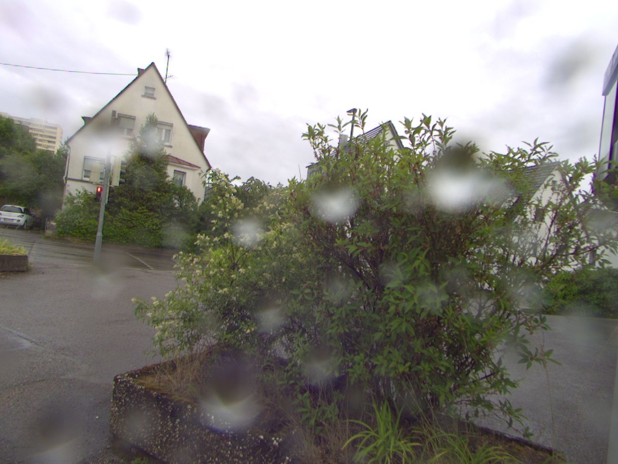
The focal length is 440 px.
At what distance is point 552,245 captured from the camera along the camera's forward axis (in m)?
2.36

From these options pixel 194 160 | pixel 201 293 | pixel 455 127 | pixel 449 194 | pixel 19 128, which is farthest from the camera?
pixel 19 128

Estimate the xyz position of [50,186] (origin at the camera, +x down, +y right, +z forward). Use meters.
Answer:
(-2.90, -17.26, 28.43)

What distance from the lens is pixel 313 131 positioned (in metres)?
2.58

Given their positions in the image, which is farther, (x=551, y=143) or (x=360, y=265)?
(x=551, y=143)

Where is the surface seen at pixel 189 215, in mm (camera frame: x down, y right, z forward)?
(-933, -6980, 25156)

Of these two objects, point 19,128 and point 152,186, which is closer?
point 152,186

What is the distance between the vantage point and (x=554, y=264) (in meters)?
2.40

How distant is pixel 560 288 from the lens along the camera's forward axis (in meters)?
2.68

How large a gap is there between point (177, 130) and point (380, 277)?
2721cm

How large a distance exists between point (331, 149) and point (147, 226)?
912 inches

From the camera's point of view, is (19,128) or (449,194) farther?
(19,128)

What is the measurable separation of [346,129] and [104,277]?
335 inches

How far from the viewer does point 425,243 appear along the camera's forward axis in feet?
7.56

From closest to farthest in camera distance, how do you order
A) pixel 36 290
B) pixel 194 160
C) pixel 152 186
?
1. pixel 36 290
2. pixel 152 186
3. pixel 194 160

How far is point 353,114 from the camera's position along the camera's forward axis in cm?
243

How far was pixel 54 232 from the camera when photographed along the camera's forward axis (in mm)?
22524

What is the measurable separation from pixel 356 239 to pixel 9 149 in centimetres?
4375

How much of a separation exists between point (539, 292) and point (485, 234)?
47 cm

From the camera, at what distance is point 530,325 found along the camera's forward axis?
2.14 metres

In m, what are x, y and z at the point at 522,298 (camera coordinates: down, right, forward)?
(0.33, 1.08, 2.27)

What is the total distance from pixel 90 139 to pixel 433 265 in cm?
2803

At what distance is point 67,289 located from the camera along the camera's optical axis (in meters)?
7.41
